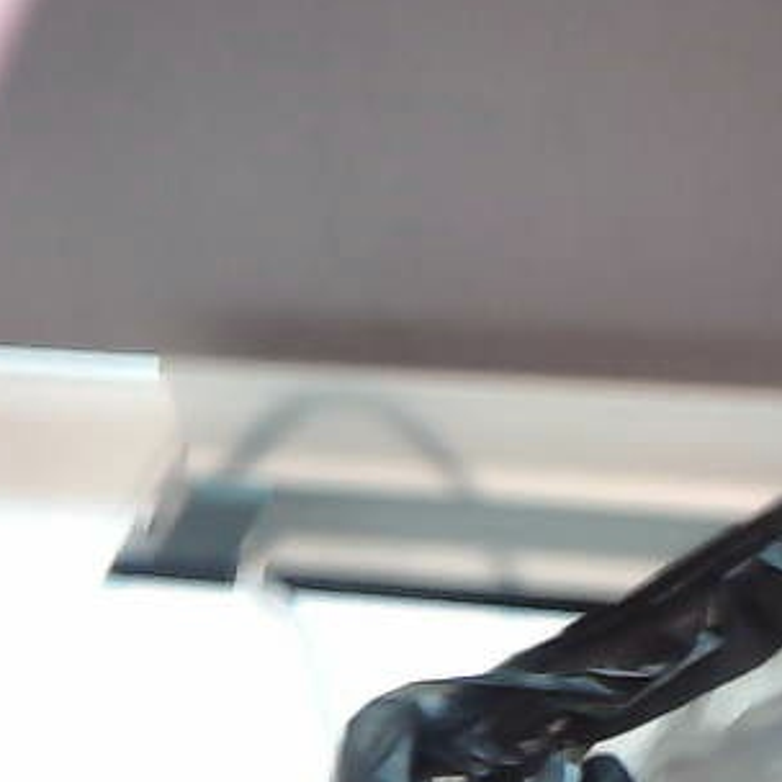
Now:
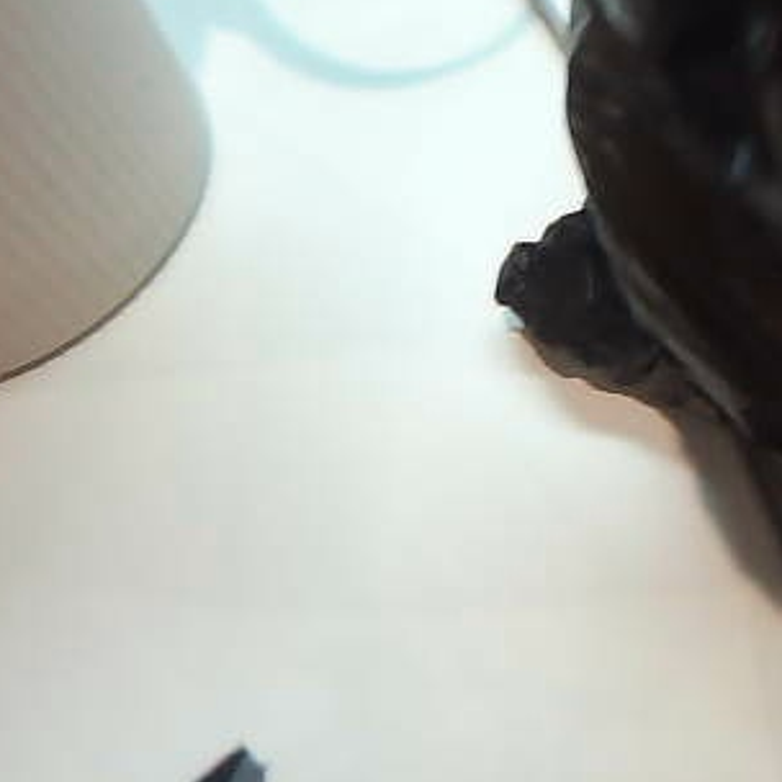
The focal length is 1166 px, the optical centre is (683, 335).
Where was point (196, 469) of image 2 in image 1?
out of view
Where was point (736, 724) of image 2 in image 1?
out of view
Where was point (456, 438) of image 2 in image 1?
out of view
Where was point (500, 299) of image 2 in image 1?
out of view
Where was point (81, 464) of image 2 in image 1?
out of view
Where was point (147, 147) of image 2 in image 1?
out of view
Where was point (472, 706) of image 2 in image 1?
out of view
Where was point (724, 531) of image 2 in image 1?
out of view
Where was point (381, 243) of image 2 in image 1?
out of view
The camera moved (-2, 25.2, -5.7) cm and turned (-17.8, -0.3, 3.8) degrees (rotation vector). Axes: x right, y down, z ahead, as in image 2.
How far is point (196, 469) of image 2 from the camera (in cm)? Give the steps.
In image 1: out of view, so can't triangulate
Depth ≈ 42.4 cm
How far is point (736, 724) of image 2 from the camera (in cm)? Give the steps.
In image 1: out of view, so can't triangulate
Depth ≈ 35.5 cm
